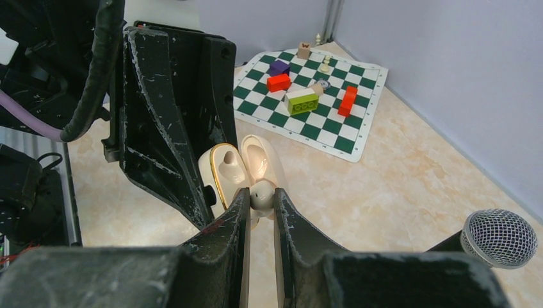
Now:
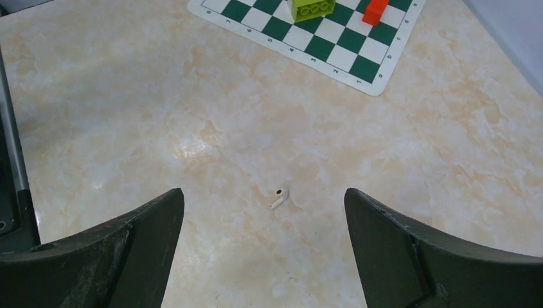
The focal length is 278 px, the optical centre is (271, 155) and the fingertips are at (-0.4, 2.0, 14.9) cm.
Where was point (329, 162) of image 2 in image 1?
[328, 210]
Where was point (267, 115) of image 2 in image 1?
[277, 178]
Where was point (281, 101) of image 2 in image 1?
[287, 168]
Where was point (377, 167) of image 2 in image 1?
[364, 212]
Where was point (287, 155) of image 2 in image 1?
[296, 206]
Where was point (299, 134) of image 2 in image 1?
[303, 191]
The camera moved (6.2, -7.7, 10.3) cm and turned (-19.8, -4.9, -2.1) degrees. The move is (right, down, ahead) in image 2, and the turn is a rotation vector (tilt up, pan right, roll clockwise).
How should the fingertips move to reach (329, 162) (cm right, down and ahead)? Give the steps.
Match in image 1: (328, 210)
Lens distortion: small
Corrected for the turn = (328, 210) rotated by (19.8, 4.9, 2.1) degrees = (353, 116)
Disparity in y = 116 - 162 = -46 px
Pixels from centre = 116 - 155 = -39 px
Depth = (focal length * move down - pixels from centre * move ahead) / disparity = (278 * (-7.7) - (-39) * 10.3) / (-46) = (-2140.6 - (-401.7)) / (-46) = -1738.9 / (-46) = 37.8 cm
Right of the camera: about 7.9 cm
Down from the camera: about 0.8 cm
Offset = (right, down, depth) - fingertips = (7.9, 0.8, 37.8) - (-0.4, 2.0, 14.9) = (8.3, -1.2, 22.9) cm
Would the fingertips close on that exact spot? no
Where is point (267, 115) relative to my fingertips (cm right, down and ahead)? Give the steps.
Match in image 1: (277, 178)
Lens distortion: small
Corrected for the turn = (277, 178) rotated by (19.8, 4.9, 2.1) degrees = (303, 81)
Disparity in x = 303 - 267 = 36 px
Pixels from centre = 303 - 271 = 32 px
Depth = (focal length * move right - pixels from centre * move ahead) / disparity = (278 * 6.2 - 32 * 10.3) / 36 = (1723.6 - 329.6) / 36 = 1394 / 36 = 38.7 cm
Right of the camera = (x - centre x) * depth / focal length = (267 - 271) * 38.7 / 278 = -0.6 cm
Down from the camera = (y - centre y) * depth / focal length = (115 - 155) * 38.7 / 278 = -5.6 cm
Offset = (right, down, depth) - fingertips = (-0.6, -5.6, 38.7) - (-0.4, 2.0, 14.9) = (-0.2, -7.6, 23.8) cm
Would the fingertips close on that exact spot? no
